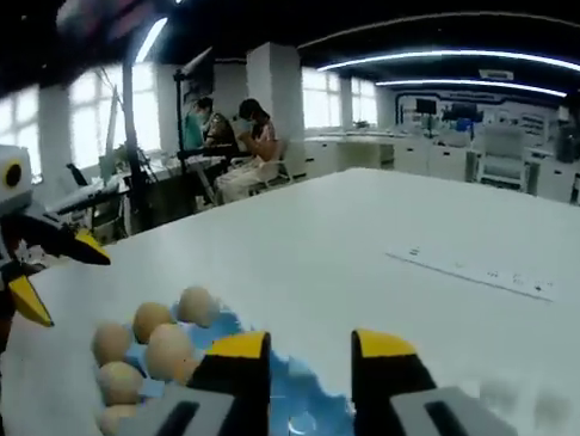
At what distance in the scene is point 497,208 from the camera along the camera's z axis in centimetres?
46.2

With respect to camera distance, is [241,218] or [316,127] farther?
[316,127]

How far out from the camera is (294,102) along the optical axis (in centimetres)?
419.1

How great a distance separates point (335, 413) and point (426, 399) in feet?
0.32

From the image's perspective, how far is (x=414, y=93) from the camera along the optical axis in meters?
5.60

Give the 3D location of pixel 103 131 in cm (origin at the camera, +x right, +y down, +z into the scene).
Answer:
(-310.5, -137.5, 309.5)

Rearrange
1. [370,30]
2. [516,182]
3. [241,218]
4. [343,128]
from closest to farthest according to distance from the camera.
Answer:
[241,218], [516,182], [370,30], [343,128]

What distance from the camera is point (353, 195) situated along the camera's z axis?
0.65 m

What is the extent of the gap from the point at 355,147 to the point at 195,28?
10.236ft

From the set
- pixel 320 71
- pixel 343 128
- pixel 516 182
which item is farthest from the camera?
pixel 343 128

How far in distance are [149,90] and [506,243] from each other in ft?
16.12

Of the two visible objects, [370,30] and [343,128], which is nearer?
[370,30]

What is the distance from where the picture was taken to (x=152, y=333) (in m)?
0.16

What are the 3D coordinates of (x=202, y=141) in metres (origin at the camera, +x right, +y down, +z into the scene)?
(-0.623, -0.531, 1.631)

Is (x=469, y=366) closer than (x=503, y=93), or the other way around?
(x=469, y=366)

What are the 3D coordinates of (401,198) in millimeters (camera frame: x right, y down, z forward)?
(280, -48, 587)

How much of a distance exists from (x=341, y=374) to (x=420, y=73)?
6.88m

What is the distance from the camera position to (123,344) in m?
0.15

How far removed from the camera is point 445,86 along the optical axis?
498.2 centimetres

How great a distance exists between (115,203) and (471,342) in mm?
2218

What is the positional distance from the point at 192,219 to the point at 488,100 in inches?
287.11

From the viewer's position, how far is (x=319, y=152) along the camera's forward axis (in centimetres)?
326.7

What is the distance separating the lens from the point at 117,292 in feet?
0.97
